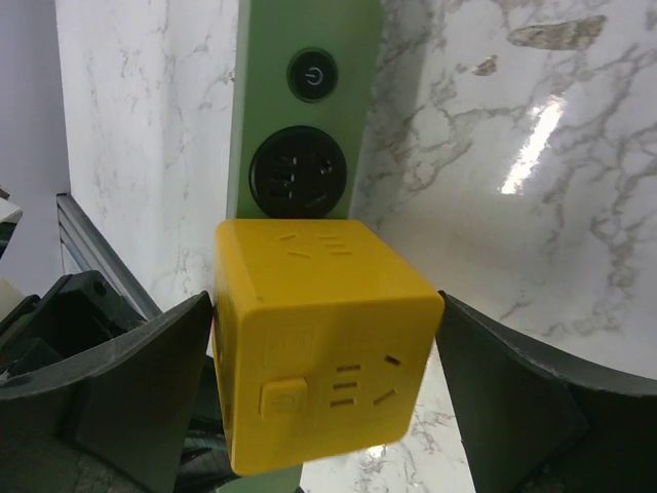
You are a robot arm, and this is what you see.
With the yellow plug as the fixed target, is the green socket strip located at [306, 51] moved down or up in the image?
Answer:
down
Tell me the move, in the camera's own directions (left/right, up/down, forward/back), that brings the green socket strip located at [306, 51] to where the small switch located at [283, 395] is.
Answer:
left by 0 cm, then down by 10 cm, then back by 2 cm
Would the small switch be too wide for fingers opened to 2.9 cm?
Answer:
no
